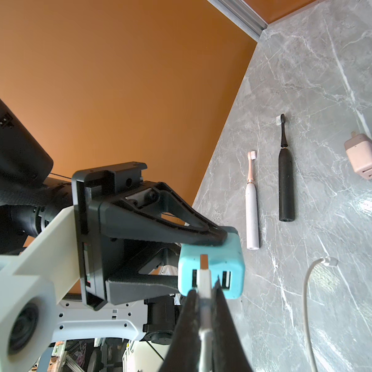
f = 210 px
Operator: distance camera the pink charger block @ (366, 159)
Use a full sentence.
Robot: The z-distance from the camera to the pink charger block @ (366, 159) is 24.0 centimeters.
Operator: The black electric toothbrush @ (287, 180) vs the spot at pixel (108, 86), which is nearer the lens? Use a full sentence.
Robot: Looking at the black electric toothbrush @ (287, 180) and the spot at pixel (108, 86), what sits nearer the lens is the black electric toothbrush @ (287, 180).
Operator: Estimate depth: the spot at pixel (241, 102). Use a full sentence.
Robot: In this image, the depth of the spot at pixel (241, 102) is roughly 61.8 centimeters.
